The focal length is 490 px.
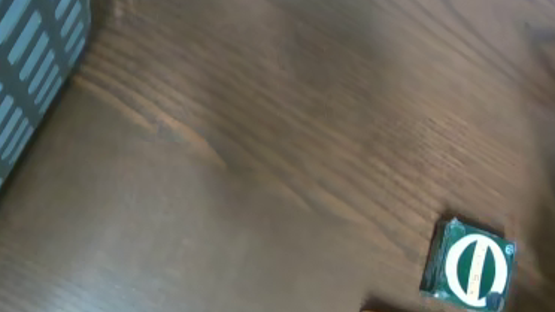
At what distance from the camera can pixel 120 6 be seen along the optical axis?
1.251 feet

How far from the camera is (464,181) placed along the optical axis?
1.365 ft

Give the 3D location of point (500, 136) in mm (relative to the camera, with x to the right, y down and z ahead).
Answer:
(200, -17, 434)

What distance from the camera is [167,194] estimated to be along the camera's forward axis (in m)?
0.36

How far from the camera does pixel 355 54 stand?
41.9 cm

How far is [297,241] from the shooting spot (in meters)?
0.37

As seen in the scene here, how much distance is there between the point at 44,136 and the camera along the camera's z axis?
0.35m

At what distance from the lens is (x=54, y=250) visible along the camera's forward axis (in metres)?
0.33

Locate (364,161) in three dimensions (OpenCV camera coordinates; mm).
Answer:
(72, 5, 399)

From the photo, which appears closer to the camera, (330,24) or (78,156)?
(78,156)

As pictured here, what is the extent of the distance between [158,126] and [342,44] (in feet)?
0.55

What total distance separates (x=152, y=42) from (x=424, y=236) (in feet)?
0.87

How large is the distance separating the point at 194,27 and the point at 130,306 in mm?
218

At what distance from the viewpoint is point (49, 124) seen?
13.78 inches

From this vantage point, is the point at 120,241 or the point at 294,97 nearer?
the point at 120,241

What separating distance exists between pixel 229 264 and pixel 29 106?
17.0 cm

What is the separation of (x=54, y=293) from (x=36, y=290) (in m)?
0.01

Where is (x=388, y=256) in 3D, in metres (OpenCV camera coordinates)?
(0.090, 0.081, 0.386)

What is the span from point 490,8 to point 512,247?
22.4 cm

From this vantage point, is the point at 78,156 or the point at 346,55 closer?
the point at 78,156

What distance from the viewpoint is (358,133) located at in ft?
1.32

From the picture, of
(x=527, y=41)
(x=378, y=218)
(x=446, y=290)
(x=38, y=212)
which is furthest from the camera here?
(x=527, y=41)

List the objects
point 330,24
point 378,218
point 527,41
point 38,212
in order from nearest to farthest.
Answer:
1. point 38,212
2. point 378,218
3. point 330,24
4. point 527,41
